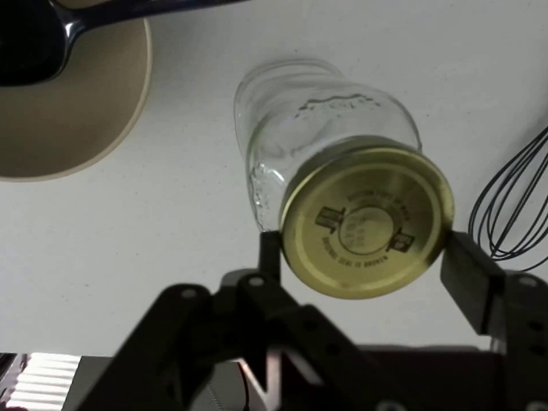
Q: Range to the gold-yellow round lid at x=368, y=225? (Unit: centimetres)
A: Roughly 15.9 centimetres.
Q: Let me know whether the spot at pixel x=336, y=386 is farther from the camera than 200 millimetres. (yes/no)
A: No
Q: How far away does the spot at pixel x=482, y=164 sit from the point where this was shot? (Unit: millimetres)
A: I'd say 343 millimetres.
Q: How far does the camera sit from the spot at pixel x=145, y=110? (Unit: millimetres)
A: 295 millimetres.
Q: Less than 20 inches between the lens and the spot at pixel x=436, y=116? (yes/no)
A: Yes
